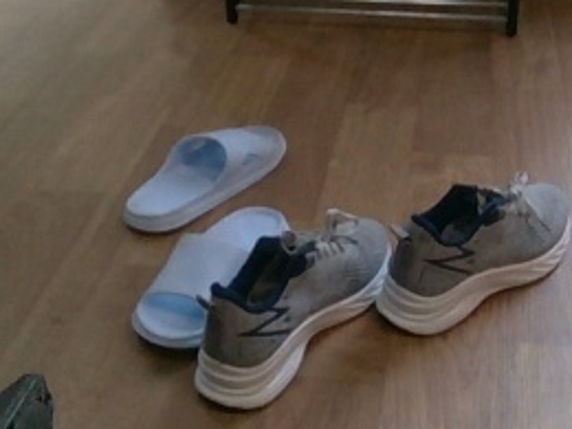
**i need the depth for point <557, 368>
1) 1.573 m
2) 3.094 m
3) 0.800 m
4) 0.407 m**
3

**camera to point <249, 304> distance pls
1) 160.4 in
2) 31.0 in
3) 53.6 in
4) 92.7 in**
2

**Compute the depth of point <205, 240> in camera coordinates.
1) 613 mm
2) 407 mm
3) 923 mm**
3

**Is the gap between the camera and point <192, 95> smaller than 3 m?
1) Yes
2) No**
1

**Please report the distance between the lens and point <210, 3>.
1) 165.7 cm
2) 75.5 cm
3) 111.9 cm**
1

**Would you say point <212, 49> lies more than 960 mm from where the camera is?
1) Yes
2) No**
1

